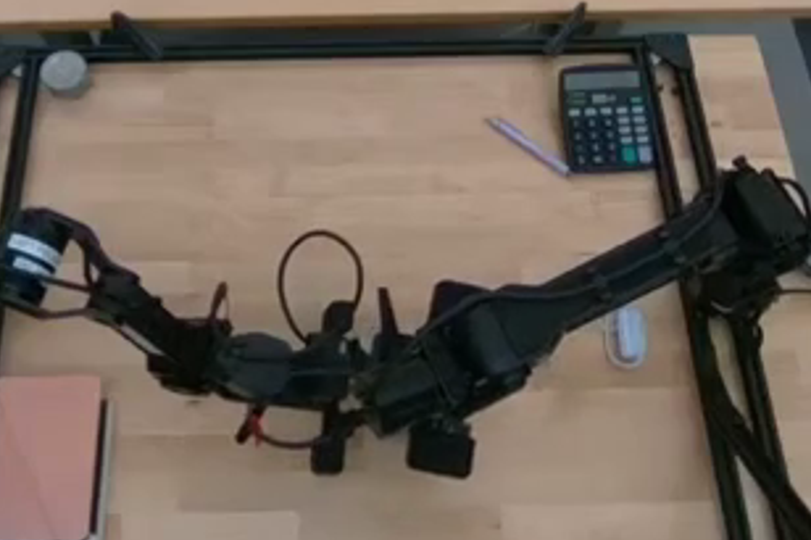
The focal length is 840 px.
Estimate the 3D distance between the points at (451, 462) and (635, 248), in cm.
28.0
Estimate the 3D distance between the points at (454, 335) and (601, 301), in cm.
11.7
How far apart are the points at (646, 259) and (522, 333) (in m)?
0.110
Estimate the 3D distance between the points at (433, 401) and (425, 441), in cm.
10.9
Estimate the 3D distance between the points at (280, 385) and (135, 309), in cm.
21.1
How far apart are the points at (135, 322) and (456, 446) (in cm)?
32.2
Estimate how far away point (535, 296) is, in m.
0.656
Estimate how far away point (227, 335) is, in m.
0.890
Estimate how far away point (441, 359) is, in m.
0.690
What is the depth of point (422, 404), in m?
0.697
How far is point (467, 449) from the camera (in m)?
0.789
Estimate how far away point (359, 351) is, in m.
0.934
